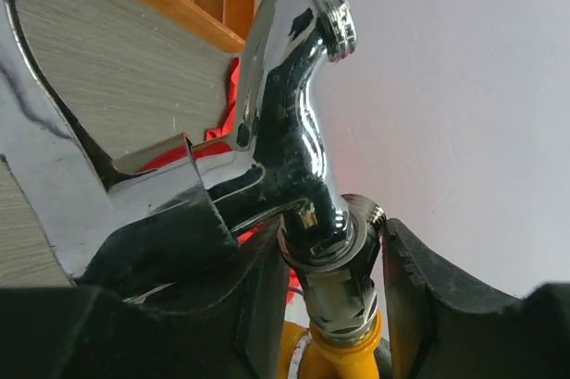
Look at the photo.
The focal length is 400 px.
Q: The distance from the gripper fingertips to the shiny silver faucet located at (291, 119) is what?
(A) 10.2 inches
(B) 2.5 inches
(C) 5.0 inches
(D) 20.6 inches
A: B
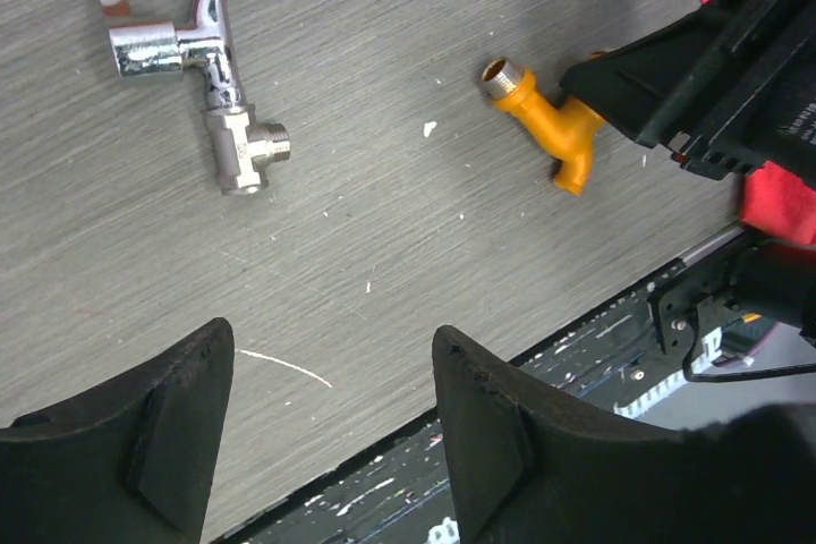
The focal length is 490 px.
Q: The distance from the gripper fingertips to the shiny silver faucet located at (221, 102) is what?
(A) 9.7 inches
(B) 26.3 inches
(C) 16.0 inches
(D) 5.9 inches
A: D
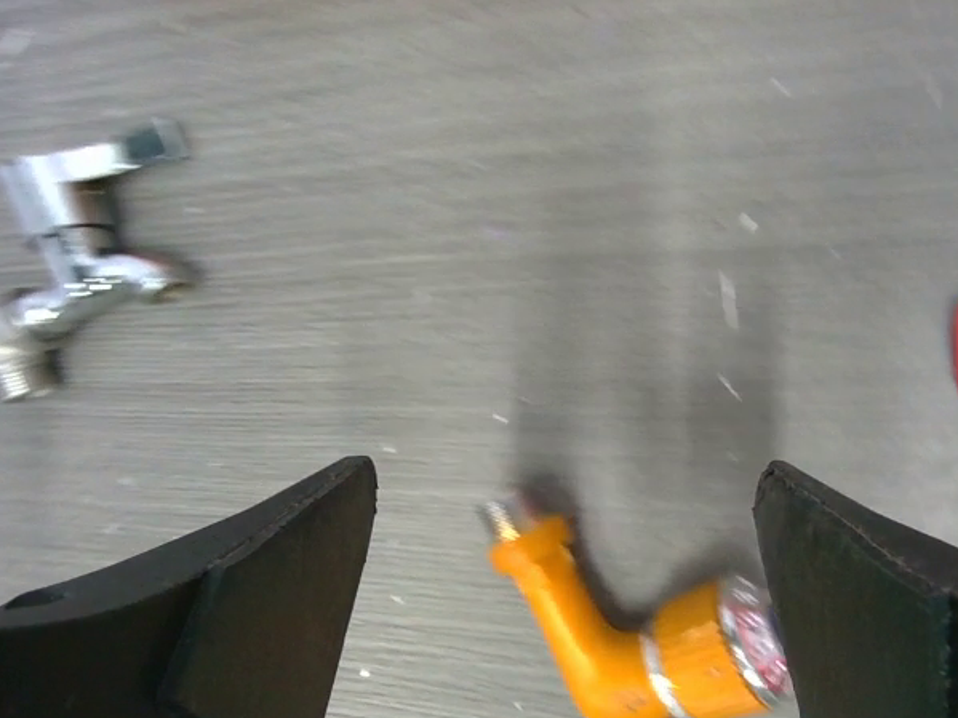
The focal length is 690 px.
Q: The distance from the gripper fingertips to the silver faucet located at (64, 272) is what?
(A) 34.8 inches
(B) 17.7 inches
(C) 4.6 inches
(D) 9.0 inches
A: D
